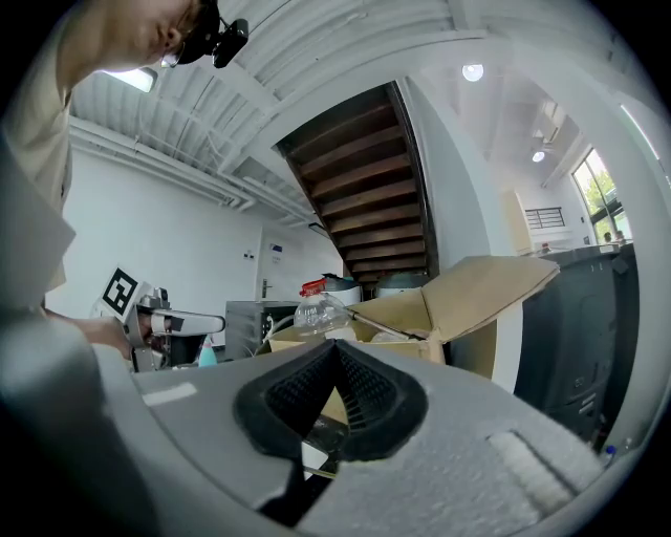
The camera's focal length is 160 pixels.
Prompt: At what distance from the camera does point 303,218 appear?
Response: Roughly 2.78 m.

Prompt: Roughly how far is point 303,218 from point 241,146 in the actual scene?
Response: Roughly 1.64 m.

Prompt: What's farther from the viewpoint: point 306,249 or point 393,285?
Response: Point 306,249.

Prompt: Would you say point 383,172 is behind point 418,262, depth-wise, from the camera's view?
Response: No.

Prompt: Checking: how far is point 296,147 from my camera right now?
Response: Roughly 1.41 m.

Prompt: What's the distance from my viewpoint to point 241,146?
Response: Roughly 1.22 m.

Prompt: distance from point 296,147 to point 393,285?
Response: Roughly 1.67 m.

